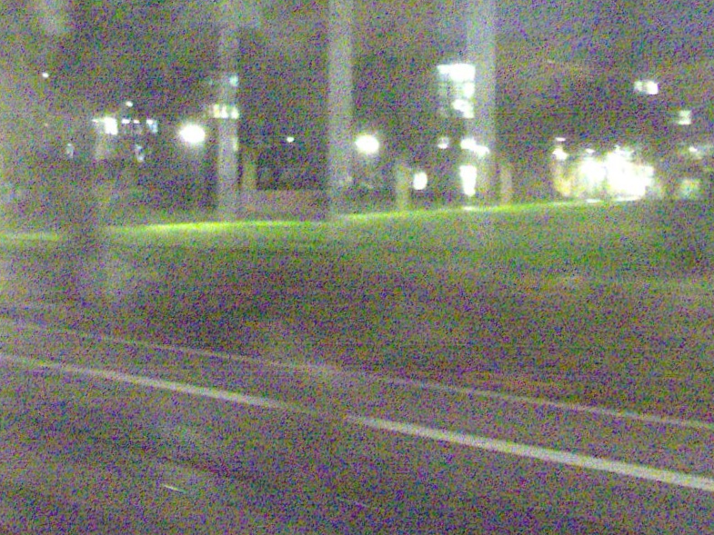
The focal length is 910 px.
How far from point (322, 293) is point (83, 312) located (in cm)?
371

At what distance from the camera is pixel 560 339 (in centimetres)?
868

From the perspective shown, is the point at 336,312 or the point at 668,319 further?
the point at 336,312

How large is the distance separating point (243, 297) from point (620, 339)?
384cm

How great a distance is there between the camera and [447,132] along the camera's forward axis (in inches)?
1794

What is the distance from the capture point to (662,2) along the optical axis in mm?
28725

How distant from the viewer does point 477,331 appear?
8852 millimetres

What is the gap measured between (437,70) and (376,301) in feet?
115

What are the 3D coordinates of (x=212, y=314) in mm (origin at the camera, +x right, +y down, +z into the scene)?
(-1628, 524, 10239)

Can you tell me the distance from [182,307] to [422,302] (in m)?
3.00

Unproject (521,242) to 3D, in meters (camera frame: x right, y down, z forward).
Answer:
(3.78, -0.62, 23.05)

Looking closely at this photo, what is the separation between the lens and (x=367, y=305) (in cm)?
942

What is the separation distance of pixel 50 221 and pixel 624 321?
114 ft

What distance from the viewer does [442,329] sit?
898 cm

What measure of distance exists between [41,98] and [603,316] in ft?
104

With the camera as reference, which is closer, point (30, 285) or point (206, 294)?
point (206, 294)

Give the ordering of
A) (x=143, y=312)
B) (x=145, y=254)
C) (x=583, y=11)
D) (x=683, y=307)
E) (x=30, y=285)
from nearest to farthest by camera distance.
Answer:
1. (x=683, y=307)
2. (x=143, y=312)
3. (x=30, y=285)
4. (x=145, y=254)
5. (x=583, y=11)

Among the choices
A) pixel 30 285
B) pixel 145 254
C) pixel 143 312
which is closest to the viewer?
pixel 143 312

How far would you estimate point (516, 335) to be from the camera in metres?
8.84

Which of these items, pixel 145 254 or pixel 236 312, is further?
pixel 145 254

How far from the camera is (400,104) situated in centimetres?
4223

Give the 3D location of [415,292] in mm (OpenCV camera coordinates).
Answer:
(539, 230, 9438)

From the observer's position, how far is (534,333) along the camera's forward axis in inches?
346
